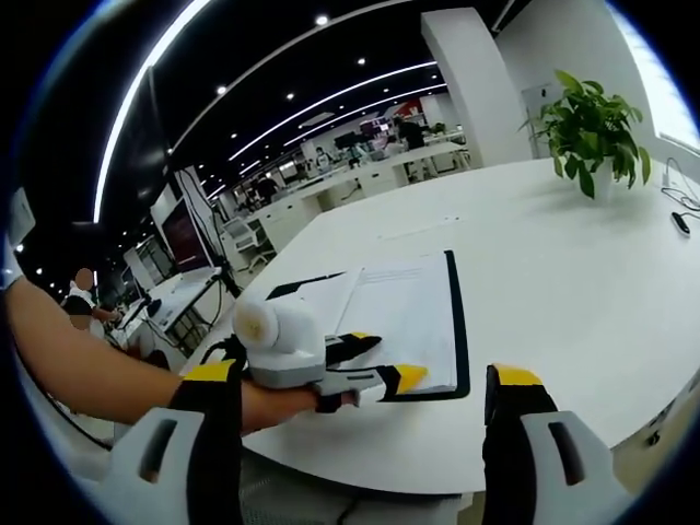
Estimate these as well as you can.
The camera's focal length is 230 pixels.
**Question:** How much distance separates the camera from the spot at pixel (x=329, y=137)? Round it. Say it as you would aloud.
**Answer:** nineteen feet

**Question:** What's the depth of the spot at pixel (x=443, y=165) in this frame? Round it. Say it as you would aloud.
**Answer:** fourteen feet

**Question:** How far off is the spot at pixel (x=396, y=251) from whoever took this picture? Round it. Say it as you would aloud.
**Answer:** two feet

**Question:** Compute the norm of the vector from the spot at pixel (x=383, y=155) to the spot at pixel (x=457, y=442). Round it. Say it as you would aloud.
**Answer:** fourteen feet

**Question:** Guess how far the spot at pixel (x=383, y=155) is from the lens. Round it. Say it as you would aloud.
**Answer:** thirteen feet

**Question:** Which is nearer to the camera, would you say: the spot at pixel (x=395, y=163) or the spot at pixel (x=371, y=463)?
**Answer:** the spot at pixel (x=371, y=463)

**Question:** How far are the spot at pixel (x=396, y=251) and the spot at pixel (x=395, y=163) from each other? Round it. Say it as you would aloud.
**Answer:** seven feet

